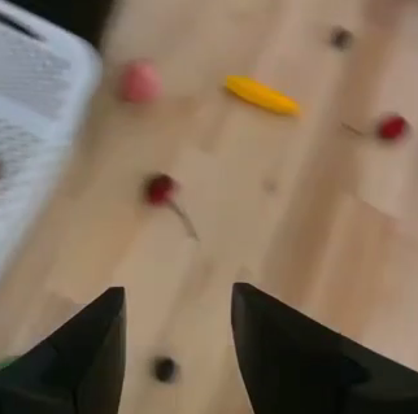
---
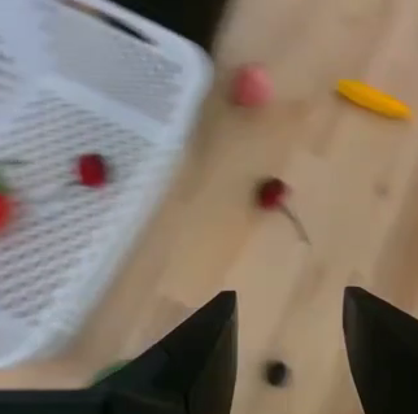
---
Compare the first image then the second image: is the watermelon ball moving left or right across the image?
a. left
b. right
b
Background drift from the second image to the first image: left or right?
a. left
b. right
a
